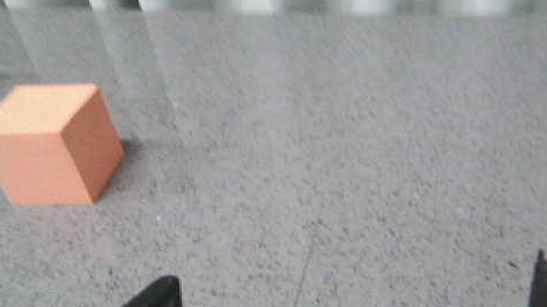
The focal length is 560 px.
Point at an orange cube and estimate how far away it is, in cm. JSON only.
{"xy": [54, 151], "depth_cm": 37.1}
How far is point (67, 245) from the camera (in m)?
0.367
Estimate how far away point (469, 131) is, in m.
0.446
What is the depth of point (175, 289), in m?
0.106
